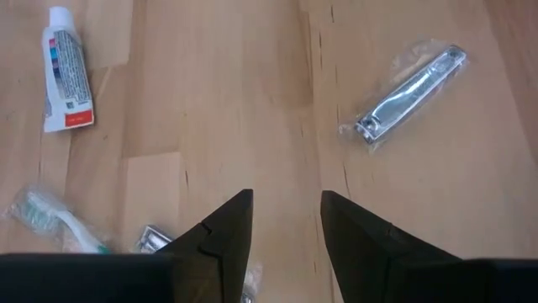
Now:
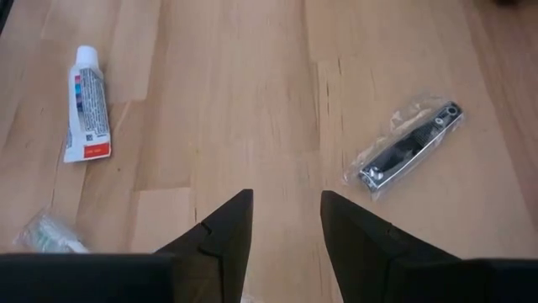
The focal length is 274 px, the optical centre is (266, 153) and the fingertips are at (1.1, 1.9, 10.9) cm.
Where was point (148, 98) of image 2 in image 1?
[130, 61]
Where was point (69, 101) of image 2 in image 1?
[45, 67]
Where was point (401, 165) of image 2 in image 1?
[400, 114]
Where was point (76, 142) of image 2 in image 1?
[56, 111]
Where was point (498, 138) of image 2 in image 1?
[503, 81]
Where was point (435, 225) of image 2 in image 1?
[435, 174]
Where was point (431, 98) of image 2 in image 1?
[432, 42]
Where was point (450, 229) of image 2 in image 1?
[451, 177]
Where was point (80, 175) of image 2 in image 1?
[65, 144]
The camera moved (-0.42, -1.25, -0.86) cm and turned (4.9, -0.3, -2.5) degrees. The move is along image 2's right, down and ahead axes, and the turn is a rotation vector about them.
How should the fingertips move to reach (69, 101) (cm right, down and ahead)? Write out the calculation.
Same point in image 1: (45, 67)
Lens distortion: small
With the camera's turn undone = (45, 67) rotated by (-4.9, 0.3, 2.5) degrees = (56, 83)
Parallax in y = 83 − 101 = -18 px
Pixels from centre = 83 − 153 = -70 px
Depth = (focal length × move down − pixels from centre × move ahead) / parallax = (274 × (-1.25) − (-70) × (-0.86)) / (-18) = (-342.5 − 60.2) / (-18) = -402.7 / (-18) = 22.4 cm
Right of the camera ≈ -16.4 cm
Down from the camera ≈ -4.3 cm
From the fingertips = (right, down, depth) − fingertips = (-16.4, -4.3, 22.4) − (1.1, 1.9, 10.9) = (-17.5, -6.2, 11.5) cm
Is that point where the fingertips would close? no
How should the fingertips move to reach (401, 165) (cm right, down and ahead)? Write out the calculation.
Same point in image 1: (400, 114)
Lens distortion: small
With the camera's turn undone = (400, 114) rotated by (-4.9, 0.3, 2.5) degrees = (402, 143)
Parallax in y = 143 − 165 = -22 px
Pixels from centre = 143 − 153 = -10 px
Depth = (focal length × move down − pixels from centre × move ahead) / parallax = (274 × (-1.25) − (-10) × (-0.86)) / (-22) = (-342.5 − 8.6) / (-22) = -351.1 / (-22) = 16.0 cm
Right of the camera = (x − centre x) × depth / focal length = (401 − 266) × 16.0 / 274 = 7.9 cm
Down from the camera = (y − centre y) × depth / focal length = (165 − 153) × 16.0 / 274 = 0.7 cm
From the fingertips = (right, down, depth) − fingertips = (7.9, 0.7, 16.0) − (1.1, 1.9, 10.9) = (6.8, -1.2, 5.1) cm
Is that point where the fingertips would close? no
